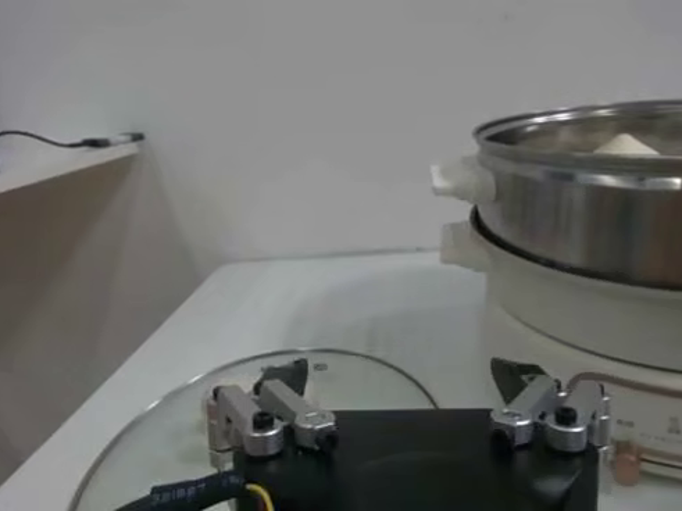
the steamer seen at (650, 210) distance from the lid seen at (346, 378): 29.6 cm
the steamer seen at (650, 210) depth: 22.6 cm
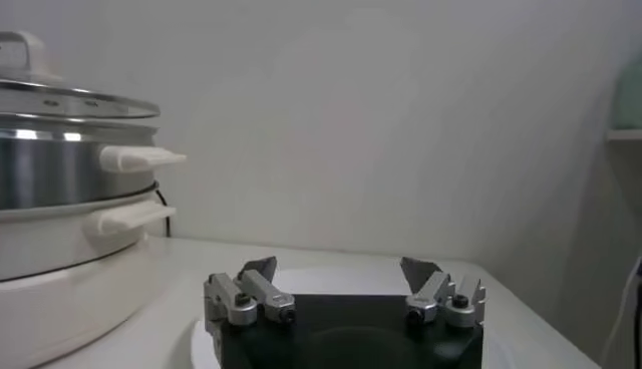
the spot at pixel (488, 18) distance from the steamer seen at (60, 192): 68.9 cm
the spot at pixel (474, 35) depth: 60.3 cm
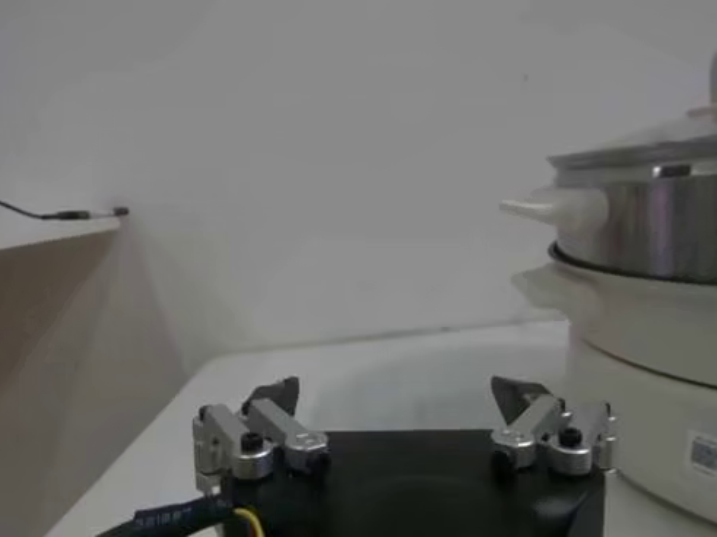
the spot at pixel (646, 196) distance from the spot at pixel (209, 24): 56.4 cm
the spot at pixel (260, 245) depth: 65.8 cm
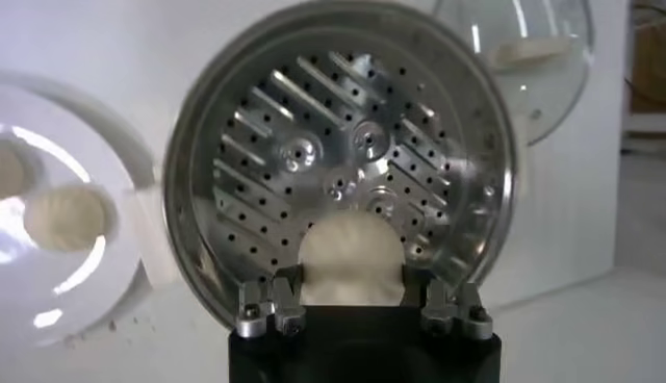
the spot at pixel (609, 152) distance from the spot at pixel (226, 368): 72.7 cm
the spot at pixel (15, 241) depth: 41.5 cm
